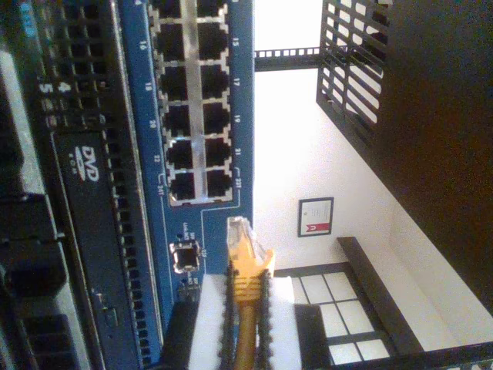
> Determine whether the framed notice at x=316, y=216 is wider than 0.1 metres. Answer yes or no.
yes
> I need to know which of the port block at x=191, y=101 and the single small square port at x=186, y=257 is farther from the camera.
the single small square port
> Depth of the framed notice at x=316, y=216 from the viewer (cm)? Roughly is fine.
around 352 centimetres
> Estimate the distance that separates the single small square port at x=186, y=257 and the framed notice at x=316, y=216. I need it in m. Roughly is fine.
around 3.37 metres
